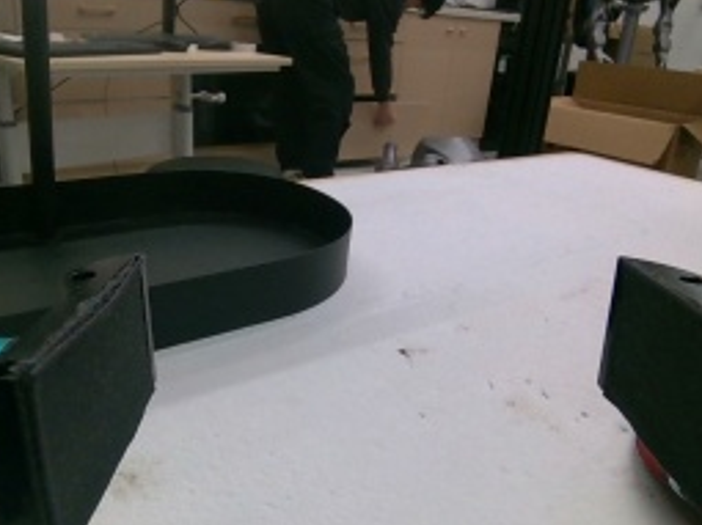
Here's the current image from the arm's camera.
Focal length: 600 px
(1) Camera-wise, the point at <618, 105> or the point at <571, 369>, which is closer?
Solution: The point at <571, 369>.
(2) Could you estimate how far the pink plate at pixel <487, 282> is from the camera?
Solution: I don't see any pink plate in this image.
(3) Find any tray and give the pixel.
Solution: <191, 254>
